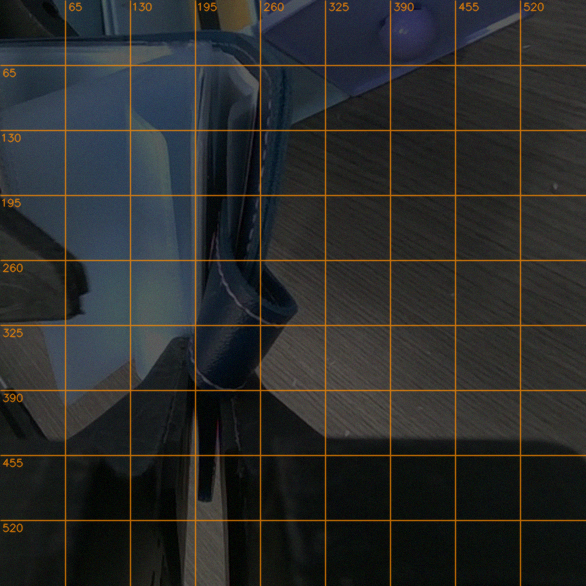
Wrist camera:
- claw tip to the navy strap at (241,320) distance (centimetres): 6
